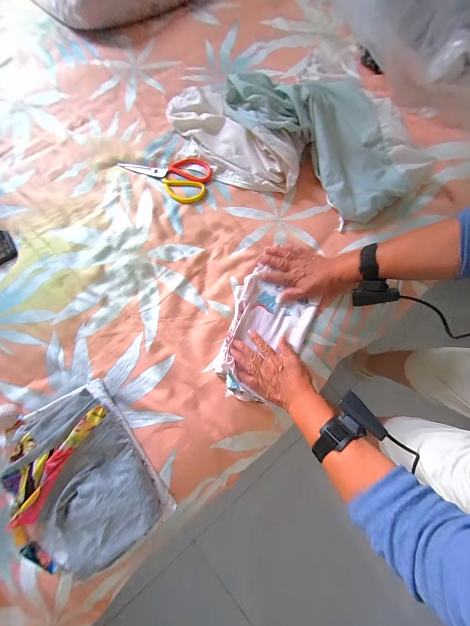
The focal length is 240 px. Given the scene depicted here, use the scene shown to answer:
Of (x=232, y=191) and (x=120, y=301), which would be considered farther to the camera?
(x=232, y=191)

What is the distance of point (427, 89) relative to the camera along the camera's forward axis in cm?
57.4

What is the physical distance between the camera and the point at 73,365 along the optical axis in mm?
464

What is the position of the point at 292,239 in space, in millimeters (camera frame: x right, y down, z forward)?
(126, -161, 522)

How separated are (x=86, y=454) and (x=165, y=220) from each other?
46.4 cm

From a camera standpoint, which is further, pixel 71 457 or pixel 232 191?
pixel 232 191

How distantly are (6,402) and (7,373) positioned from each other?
53mm

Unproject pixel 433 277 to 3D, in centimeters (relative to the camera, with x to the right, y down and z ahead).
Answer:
(29.6, -5.3, 35.6)

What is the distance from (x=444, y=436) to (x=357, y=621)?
94.6 cm

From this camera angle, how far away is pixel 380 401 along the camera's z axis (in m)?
0.73

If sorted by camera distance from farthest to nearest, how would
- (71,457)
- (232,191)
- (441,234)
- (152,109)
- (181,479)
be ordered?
1. (152,109)
2. (232,191)
3. (181,479)
4. (71,457)
5. (441,234)

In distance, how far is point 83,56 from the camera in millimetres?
650

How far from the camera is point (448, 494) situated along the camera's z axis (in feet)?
1.34

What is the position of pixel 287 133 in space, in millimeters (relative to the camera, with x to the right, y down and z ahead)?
(107, -369, 488)

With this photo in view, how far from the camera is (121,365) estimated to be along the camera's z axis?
45.9cm

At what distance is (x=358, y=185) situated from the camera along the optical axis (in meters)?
0.50

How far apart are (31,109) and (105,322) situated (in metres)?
0.62

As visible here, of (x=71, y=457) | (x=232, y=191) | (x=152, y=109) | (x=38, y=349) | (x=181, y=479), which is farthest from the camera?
(x=152, y=109)

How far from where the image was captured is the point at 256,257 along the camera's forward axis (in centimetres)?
51.5

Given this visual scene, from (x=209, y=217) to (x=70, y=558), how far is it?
0.62m

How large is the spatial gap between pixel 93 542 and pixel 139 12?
1.16 meters

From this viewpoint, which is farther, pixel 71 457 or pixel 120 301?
pixel 120 301

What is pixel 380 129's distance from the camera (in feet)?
1.61
